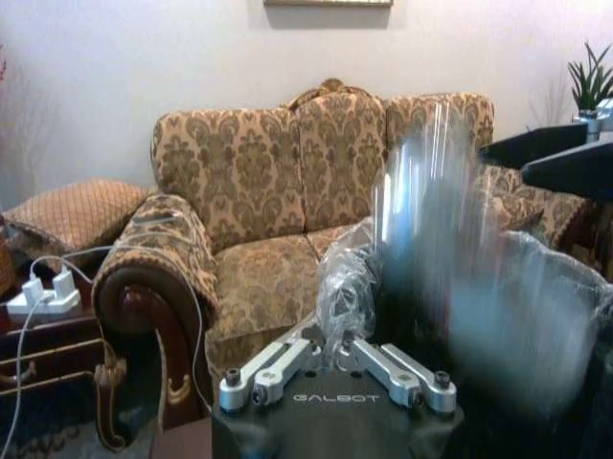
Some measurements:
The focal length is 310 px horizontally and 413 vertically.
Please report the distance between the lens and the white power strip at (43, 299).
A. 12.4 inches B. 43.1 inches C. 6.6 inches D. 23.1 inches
B. 43.1 inches

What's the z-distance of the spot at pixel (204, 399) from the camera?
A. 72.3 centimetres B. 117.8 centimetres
B. 117.8 centimetres

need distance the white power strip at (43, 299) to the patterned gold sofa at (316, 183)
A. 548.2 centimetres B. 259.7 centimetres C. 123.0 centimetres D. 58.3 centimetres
C. 123.0 centimetres

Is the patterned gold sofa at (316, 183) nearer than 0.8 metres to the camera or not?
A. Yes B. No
B. No

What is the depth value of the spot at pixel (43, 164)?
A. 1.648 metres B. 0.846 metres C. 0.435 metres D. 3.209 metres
A. 1.648 metres

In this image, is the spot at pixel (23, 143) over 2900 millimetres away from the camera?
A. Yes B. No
B. No

